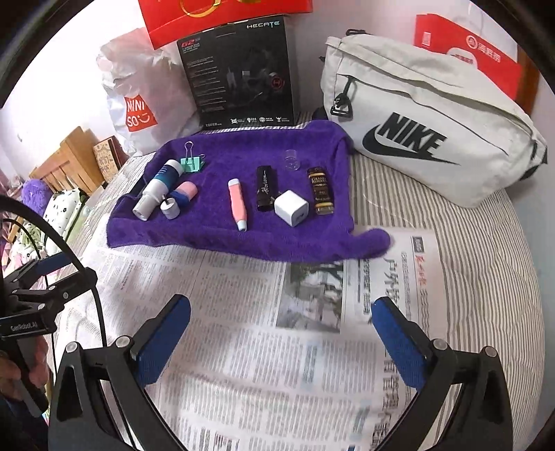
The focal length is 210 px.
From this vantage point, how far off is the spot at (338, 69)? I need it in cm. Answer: 23.6 centimeters
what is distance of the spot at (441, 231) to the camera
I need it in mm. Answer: 222 millimeters
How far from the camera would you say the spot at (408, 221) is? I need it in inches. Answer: 9.4 inches
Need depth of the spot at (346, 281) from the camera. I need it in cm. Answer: 20.4 centimeters
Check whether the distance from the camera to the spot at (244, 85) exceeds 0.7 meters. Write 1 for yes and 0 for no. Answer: 0
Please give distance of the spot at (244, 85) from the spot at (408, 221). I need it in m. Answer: 0.363 meters
